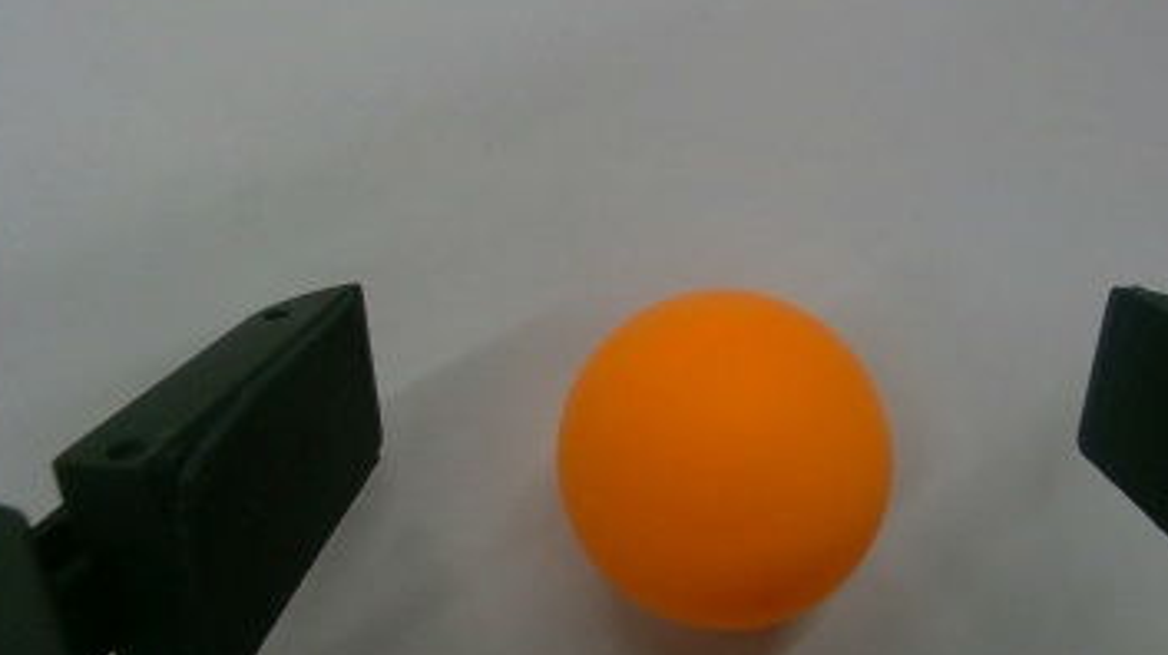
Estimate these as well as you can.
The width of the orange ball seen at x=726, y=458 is 0.038 m.
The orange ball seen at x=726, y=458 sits 0.074 m from the camera.
